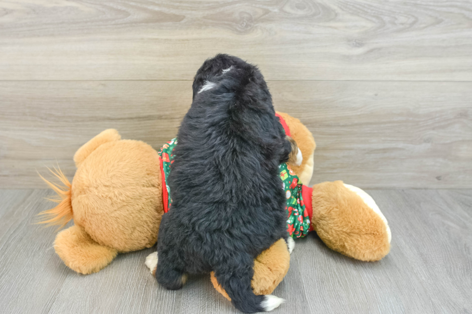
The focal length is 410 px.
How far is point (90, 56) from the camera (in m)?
0.77
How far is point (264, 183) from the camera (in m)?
0.57
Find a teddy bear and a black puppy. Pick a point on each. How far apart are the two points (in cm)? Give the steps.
Teddy bear: at (142, 199), depth ~ 66.3 cm
Black puppy: at (225, 183), depth ~ 55.9 cm
Difference in the image plane ~ 14.0 cm
Depth difference = 66.3 - 55.9 = 10.4 cm
Straight-line distance = sqrt(difference in the image plane**2 + depth difference**2) = sqrt(14.0**2 + 10.4**2) = 17.4 cm
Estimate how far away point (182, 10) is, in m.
0.74
